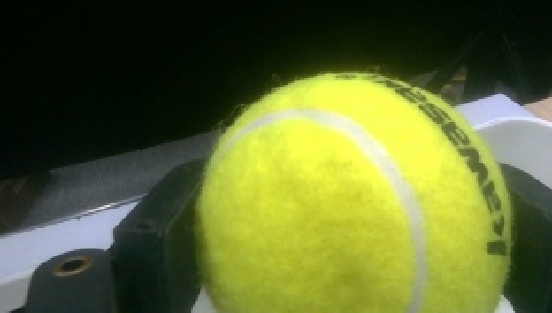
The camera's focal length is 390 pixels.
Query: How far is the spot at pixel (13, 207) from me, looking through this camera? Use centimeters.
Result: About 107.6cm.
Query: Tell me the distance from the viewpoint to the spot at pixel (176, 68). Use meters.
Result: About 0.912m.
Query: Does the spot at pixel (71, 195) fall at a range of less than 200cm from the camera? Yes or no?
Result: Yes.
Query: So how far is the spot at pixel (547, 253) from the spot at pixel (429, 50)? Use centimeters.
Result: About 116.6cm.
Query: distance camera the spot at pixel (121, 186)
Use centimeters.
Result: About 120.8cm.
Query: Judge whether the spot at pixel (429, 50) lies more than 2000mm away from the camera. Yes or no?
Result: No.
